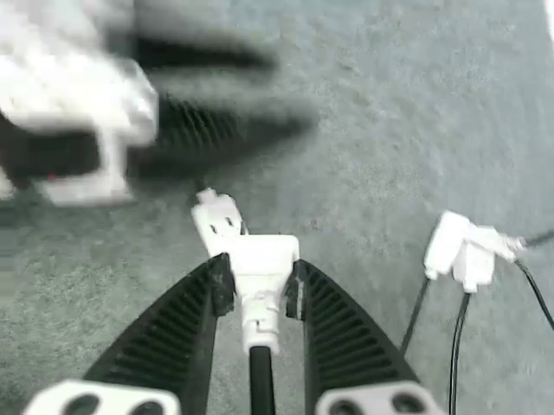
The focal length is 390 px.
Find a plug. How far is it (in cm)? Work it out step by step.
Location: (448, 233)
Opposite edges: (430, 279), (458, 214)
Span in the image = √((458 − 430)² + (279 − 214)²) = 71 px
Actual span ≈ 5.9 cm
Distance = focal length × actual span / span in the image = 390 × 5.9 / 71 = 32.4 cm
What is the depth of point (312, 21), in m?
0.294
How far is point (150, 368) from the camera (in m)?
0.083
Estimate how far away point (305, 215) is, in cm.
30.1
